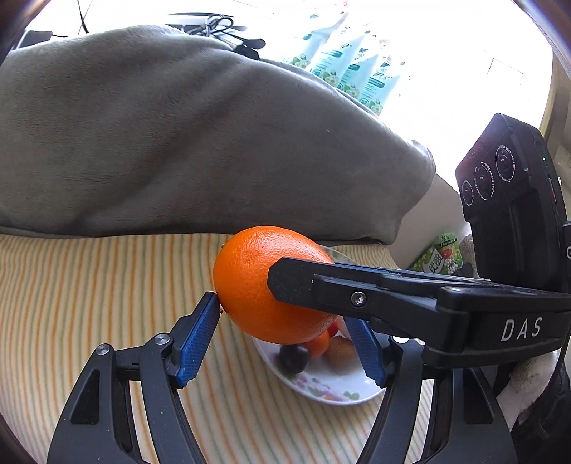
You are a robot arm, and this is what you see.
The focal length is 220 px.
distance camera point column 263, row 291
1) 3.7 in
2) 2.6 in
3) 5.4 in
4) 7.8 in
1
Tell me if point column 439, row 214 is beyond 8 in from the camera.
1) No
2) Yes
2
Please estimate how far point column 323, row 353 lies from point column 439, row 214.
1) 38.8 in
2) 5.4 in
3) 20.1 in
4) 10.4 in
3
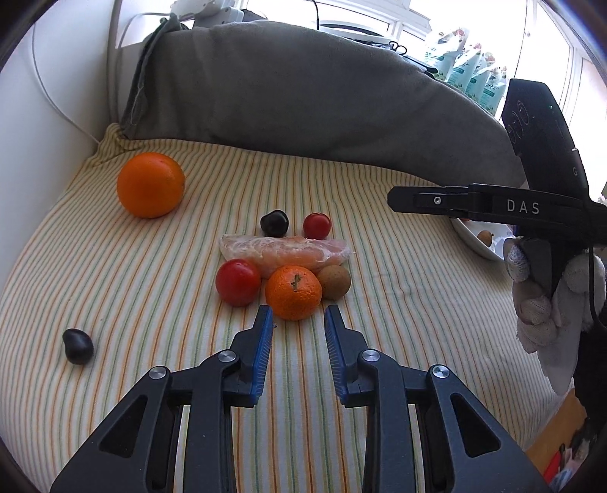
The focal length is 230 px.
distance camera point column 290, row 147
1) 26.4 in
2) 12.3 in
2
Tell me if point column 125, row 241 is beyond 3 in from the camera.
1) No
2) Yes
2
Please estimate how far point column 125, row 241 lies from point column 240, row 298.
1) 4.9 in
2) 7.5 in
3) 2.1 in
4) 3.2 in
1
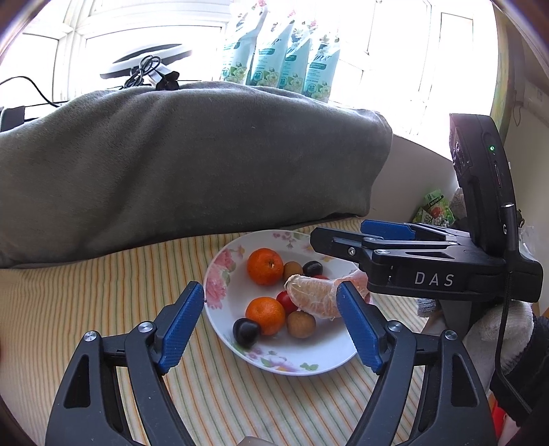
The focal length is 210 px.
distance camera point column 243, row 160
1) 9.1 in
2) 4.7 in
1
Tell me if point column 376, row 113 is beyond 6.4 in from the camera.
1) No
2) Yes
2
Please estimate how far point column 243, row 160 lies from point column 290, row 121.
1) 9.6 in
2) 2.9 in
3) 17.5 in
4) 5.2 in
2
